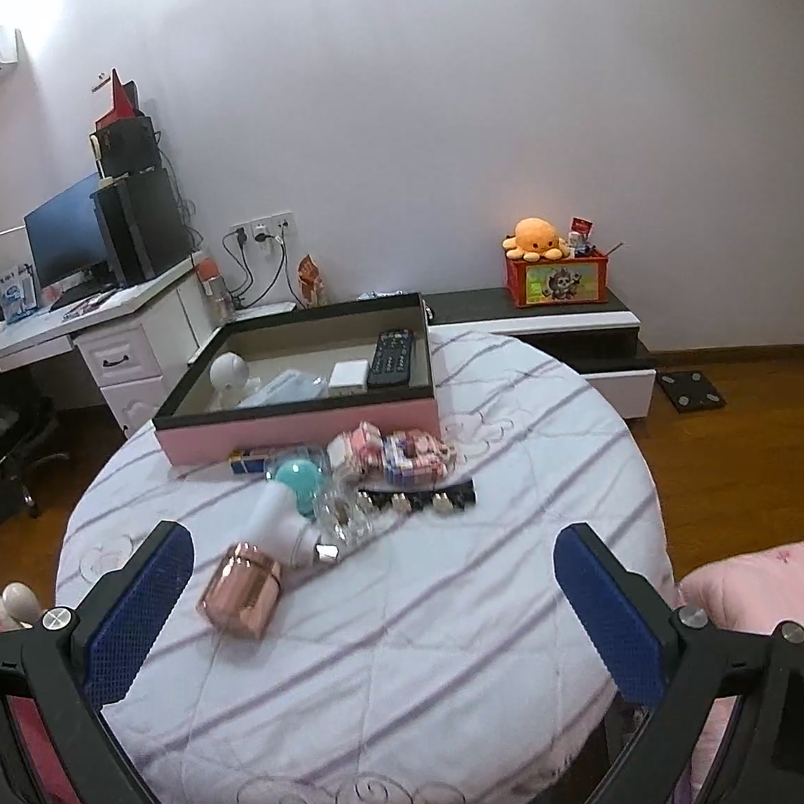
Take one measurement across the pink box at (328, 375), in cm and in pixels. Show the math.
Actual size ~ 30.0 cm
Edge pixels: (170, 394), (430, 363)
Size in the image = sqrt((430 - 170)**2 + (394 - 363)**2) = 262 px
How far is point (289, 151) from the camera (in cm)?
131.1
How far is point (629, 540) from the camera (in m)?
0.253
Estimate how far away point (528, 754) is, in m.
0.160
